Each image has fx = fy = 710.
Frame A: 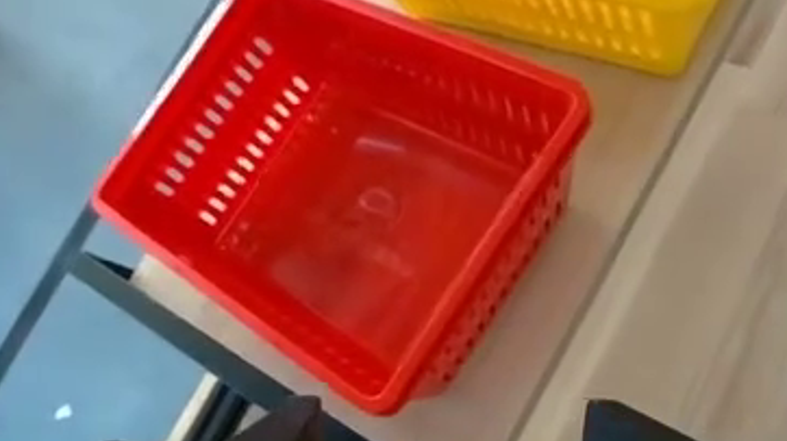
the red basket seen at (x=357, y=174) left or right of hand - Left.
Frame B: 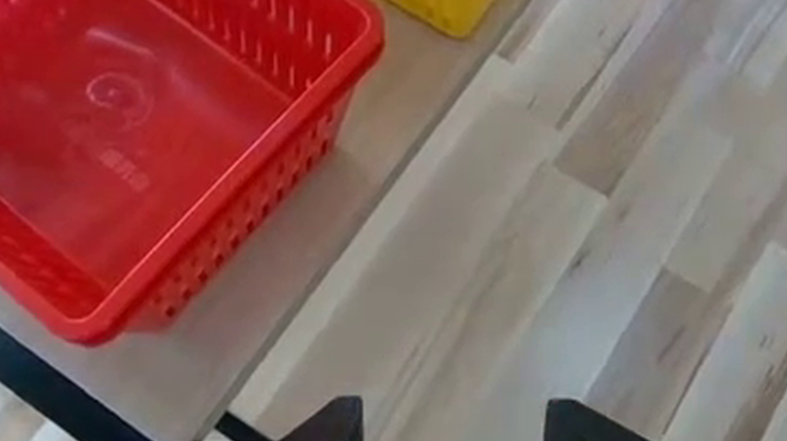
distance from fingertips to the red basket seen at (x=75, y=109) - 0.200 metres.
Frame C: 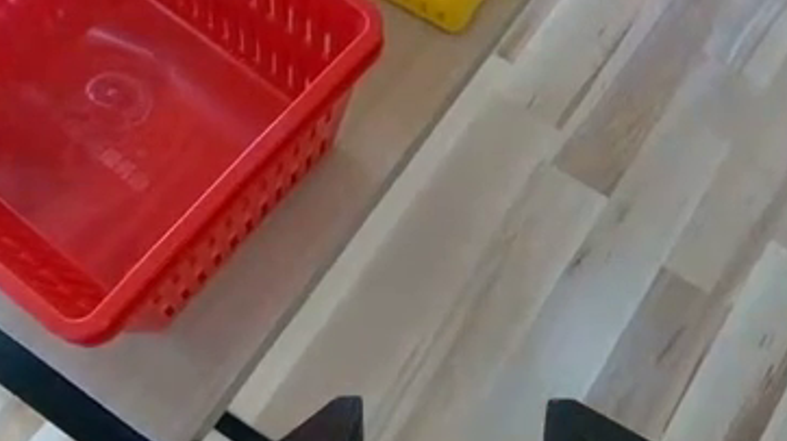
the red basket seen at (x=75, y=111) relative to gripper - 0.123 metres left, 0.038 metres up, 0.152 metres forward.
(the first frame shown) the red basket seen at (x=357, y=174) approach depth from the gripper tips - 0.203 metres.
